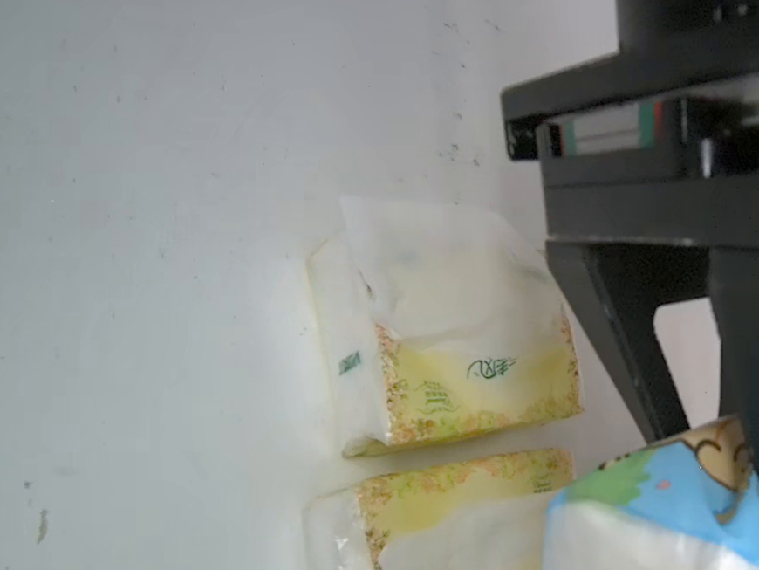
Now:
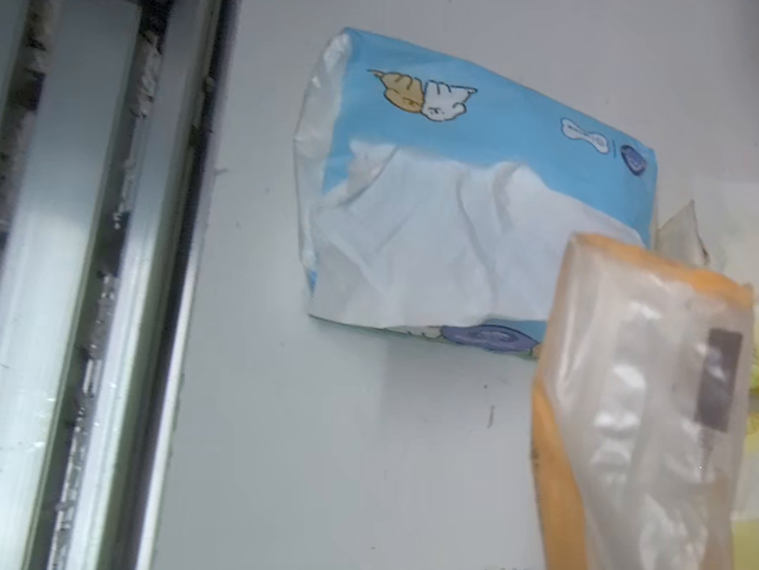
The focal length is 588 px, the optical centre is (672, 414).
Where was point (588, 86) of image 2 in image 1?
[190, 65]
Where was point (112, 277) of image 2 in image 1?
out of view
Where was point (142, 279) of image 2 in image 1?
out of view
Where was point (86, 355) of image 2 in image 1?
out of view
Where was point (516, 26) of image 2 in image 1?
out of view
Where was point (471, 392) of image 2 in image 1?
out of view
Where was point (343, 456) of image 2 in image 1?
out of view
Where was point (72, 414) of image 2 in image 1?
out of view
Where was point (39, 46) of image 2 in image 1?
out of view
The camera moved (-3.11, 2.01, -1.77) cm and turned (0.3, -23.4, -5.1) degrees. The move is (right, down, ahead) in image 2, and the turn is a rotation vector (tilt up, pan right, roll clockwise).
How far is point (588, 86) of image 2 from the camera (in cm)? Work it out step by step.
In image 1: (190, 65)
Lens distortion: small, but non-square pixels can throw off triangulation
Depth by eye ~ 33.4 cm
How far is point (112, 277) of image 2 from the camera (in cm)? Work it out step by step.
In image 1: out of view, so can't triangulate
Depth by eye ~ 21.9 cm
